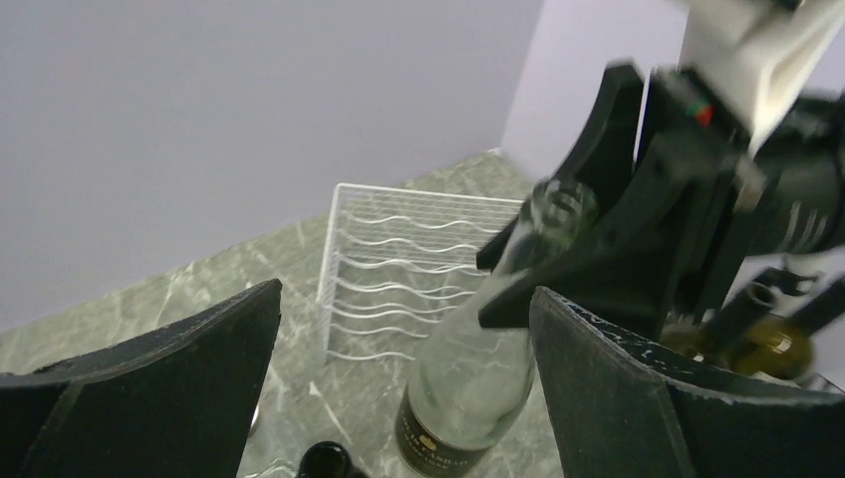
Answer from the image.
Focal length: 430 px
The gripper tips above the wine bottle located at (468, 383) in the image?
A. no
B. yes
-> B. yes
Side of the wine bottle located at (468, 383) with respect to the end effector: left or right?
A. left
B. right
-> B. right
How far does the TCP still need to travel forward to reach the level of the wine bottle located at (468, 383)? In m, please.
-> 0.016 m.
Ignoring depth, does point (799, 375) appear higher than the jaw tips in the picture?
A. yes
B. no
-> B. no
